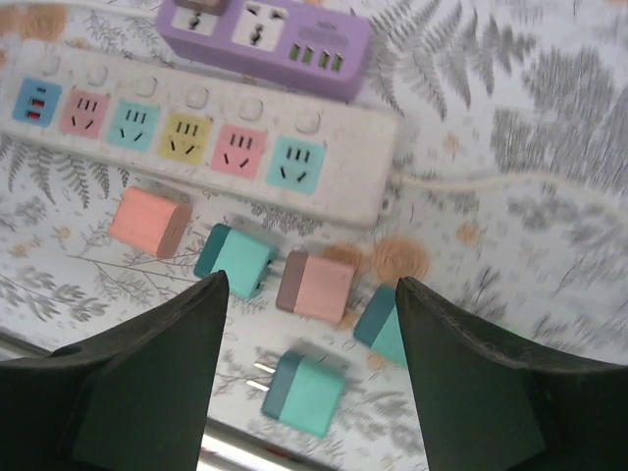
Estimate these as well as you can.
<question>In pixel coordinates where y counts downward from the top row, which of the teal plug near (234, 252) or the purple power strip has the larger y value?</question>
<answer>The teal plug</answer>
<question>If the teal plug slid straight toward the gripper, which way would it move across this image, left or right?</question>
<answer>Right</answer>
